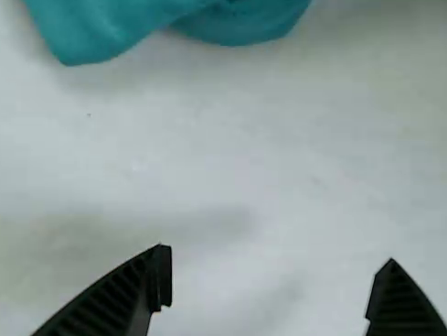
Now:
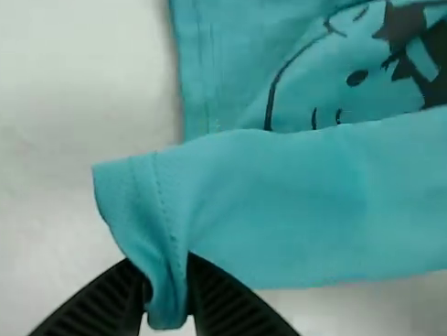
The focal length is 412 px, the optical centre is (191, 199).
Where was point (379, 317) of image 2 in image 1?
out of view
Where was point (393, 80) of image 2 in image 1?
out of view
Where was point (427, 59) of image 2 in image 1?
out of view
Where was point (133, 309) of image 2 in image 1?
on the gripper
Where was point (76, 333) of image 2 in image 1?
on the gripper
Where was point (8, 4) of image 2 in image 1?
out of view
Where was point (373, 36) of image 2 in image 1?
out of view
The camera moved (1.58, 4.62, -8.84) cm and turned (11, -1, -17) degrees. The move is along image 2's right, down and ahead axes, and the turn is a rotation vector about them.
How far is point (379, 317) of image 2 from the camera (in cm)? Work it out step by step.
In image 1: out of view, so can't triangulate
Estimated depth: about 25.1 cm
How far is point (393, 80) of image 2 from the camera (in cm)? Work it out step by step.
In image 1: out of view, so can't triangulate
Estimated depth: about 21.4 cm
